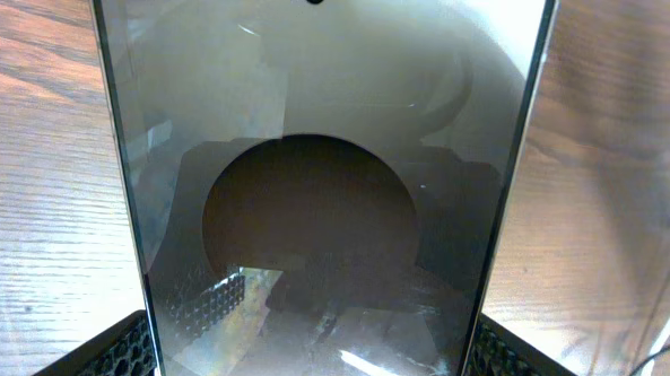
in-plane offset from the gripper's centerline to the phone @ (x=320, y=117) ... right by 0.3 cm and up by 5.4 cm
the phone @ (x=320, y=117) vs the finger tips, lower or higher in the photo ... higher
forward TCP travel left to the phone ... 0.7 cm
